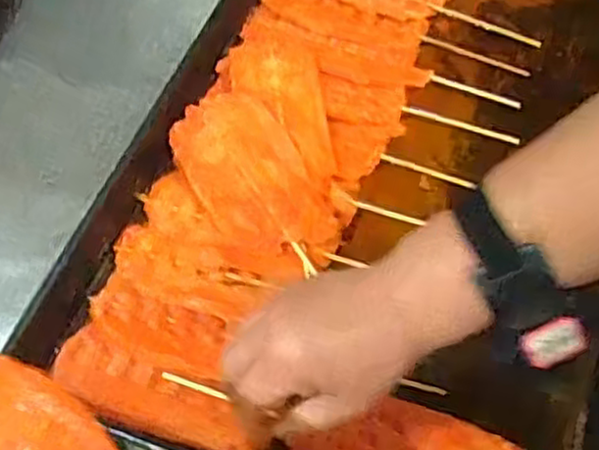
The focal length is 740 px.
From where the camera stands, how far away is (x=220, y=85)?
26.37 inches

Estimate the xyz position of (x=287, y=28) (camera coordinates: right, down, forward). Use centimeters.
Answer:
(-1.2, -19.1, 71.8)

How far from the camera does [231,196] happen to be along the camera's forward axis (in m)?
0.59

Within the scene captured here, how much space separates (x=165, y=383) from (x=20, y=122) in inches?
12.39

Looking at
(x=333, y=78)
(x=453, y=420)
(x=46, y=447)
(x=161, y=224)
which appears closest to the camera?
(x=46, y=447)

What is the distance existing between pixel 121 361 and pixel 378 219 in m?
0.23

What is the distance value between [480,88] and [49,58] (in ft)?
1.38

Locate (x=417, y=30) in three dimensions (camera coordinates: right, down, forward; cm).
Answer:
(11.6, -19.1, 73.2)

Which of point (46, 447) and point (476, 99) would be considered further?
point (476, 99)

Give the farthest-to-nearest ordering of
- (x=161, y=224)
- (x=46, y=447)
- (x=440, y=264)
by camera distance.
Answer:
(x=161, y=224) → (x=440, y=264) → (x=46, y=447)

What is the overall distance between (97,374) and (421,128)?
348 millimetres

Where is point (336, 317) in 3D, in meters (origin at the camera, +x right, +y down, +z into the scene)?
(0.019, 0.049, 0.386)

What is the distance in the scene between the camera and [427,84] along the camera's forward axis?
69.2 centimetres

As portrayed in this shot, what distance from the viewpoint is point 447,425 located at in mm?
506

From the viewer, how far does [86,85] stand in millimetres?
721

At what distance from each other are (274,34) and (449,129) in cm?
19.2

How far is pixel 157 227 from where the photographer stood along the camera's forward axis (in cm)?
60.1

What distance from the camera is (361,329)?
15.03 inches

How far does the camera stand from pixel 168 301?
0.56 meters

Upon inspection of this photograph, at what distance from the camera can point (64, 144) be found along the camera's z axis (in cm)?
67.6

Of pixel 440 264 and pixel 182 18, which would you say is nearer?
pixel 440 264

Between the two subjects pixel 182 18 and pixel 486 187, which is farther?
pixel 182 18

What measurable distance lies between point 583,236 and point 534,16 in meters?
0.45
